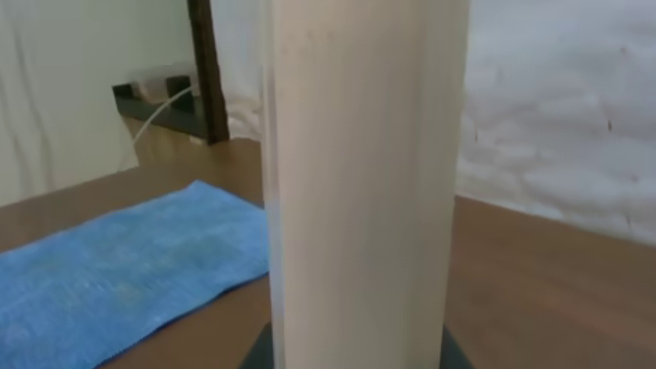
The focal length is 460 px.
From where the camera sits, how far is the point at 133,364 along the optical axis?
363 millimetres

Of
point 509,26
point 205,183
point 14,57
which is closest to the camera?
point 509,26

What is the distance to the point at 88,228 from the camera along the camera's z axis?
1.995ft

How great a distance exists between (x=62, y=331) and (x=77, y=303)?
4.1 centimetres

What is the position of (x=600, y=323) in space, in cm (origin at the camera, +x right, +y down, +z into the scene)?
(20.7, 10.5, 33.9)

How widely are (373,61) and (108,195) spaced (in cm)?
74.9

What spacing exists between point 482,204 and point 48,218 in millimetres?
584

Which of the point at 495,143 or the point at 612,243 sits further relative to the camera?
the point at 495,143

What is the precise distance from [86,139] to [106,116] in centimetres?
9.3

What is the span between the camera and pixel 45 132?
143.1 centimetres

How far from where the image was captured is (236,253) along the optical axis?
0.501 meters

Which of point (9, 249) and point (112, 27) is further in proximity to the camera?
point (112, 27)

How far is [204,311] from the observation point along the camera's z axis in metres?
0.414

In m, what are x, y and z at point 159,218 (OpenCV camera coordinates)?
(-0.219, 0.044, 0.615)

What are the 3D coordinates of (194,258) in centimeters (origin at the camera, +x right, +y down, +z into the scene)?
(-14.2, 7.9, 50.2)

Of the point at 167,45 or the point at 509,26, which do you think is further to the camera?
the point at 167,45

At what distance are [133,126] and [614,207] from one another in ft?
4.468

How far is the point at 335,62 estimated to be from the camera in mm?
50

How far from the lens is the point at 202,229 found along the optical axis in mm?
568

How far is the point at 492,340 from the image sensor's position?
0.338 meters

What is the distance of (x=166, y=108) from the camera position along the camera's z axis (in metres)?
1.252

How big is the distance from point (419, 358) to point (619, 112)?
44.7 centimetres

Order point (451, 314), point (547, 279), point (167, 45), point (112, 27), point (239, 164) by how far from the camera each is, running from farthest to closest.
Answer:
1. point (167, 45)
2. point (112, 27)
3. point (239, 164)
4. point (547, 279)
5. point (451, 314)
